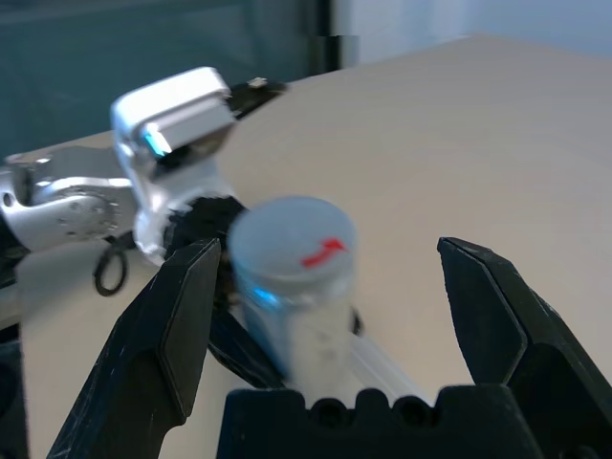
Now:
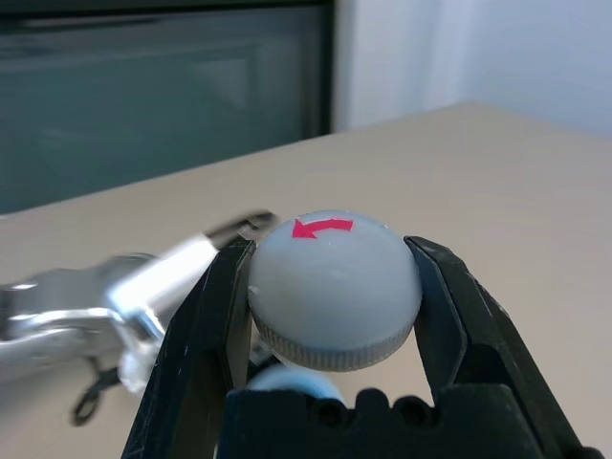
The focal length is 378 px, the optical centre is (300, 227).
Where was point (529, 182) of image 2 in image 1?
[537, 111]
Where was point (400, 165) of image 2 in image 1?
[405, 101]
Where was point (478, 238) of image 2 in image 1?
[484, 163]
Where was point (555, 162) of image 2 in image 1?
[565, 92]
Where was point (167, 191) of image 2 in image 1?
hidden
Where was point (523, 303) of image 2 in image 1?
[528, 217]
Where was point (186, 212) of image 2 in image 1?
hidden
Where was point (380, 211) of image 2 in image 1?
[385, 142]
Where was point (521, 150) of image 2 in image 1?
[530, 83]
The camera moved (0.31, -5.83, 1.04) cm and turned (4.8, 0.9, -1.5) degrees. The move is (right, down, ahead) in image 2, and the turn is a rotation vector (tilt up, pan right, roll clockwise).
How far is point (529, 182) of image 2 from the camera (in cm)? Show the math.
Match in image 1: (537, 111)
Lens distortion: small
Without the rotation = (537, 111) rotated by (-4.8, -0.9, 1.5) degrees = (526, 152)
Parallax in y = 152 - 182 = -30 px
Pixels from centre = 152 - 227 = -75 px
Depth = (focal length * move down - pixels from centre * move ahead) / parallax = (378 * (-5.83) - (-75) * 1.04) / (-30) = (-2203.74 - (-78)) / (-30) = -2125.74 / (-30) = 70.9 cm
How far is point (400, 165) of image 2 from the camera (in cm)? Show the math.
Match in image 1: (405, 101)
Lens distortion: small
Without the rotation = (405, 101) rotated by (-4.8, -0.9, 1.5) degrees = (399, 138)
Parallax in y = 138 - 165 = -27 px
Pixels from centre = 138 - 227 = -89 px
Depth = (focal length * move down - pixels from centre * move ahead) / parallax = (378 * (-5.83) - (-89) * 1.04) / (-27) = (-2203.74 - (-92.56)) / (-27) = -2111.18 / (-27) = 78.2 cm
